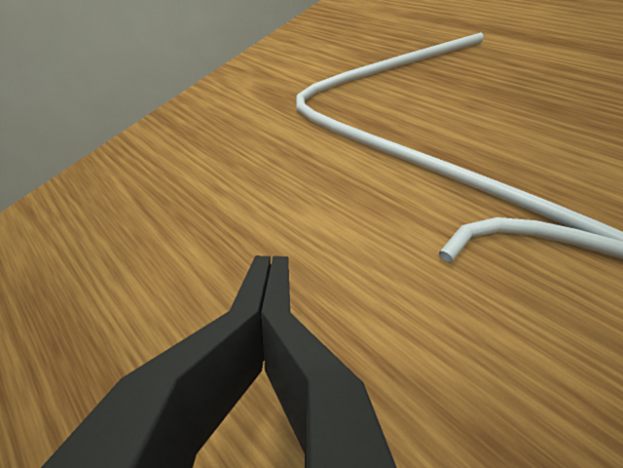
Input: What distance is the spot at pixel [469, 181] from the camera at? Measure in centimetres. Just the number.
Output: 15.5
Input: Estimate the camera's range to the spot at pixel [74, 283]. Measure in centimetres. Just the number.
Output: 16.8
Input: Tell me which of the spot at pixel [311, 239] and the spot at pixel [195, 130] sits nearer to the lens.
Output: spot at pixel [311, 239]
Input: The spot at pixel [502, 231] is how far from the camera? Measure in centimetres. Just the number.
Output: 13.8
